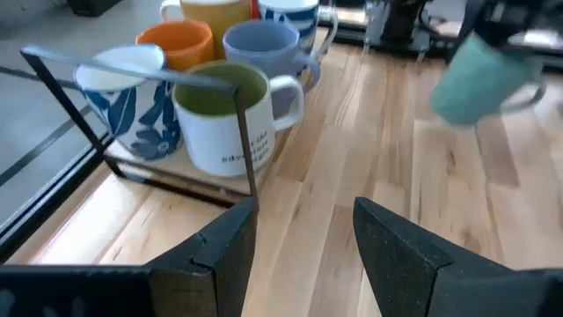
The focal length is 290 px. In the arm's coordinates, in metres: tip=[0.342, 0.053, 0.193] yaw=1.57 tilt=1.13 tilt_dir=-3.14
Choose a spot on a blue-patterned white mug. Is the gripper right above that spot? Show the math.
Blue-patterned white mug: at (132, 97)
Spot straight below the gripper: below the picture
Offset right in the picture ≈ -0.148 m
Offset up in the picture ≈ 0.158 m
Picture right, in the arm's axes = (cos(yaw), sin(yaw)) = (cos(1.57), sin(1.57)) = (0.001, 1.000)
Picture up, in the arm's axes = (-sin(yaw), cos(yaw)) = (-1.000, 0.001)
Move = offset right × picture right + offset up × picture up = -0.148 × (0.001, 1.000) + 0.158 × (-1.000, 0.001) = (-0.158, -0.148) m
Goal = tip + move = (0.342, 0.053) + (-0.158, -0.148) = (0.184, -0.095) m
Length of the move = √((-0.158)² + (-0.148)²) = 0.216 m
Lined up (within 0.02 m)? 0.216 ≥ 0.02, so no
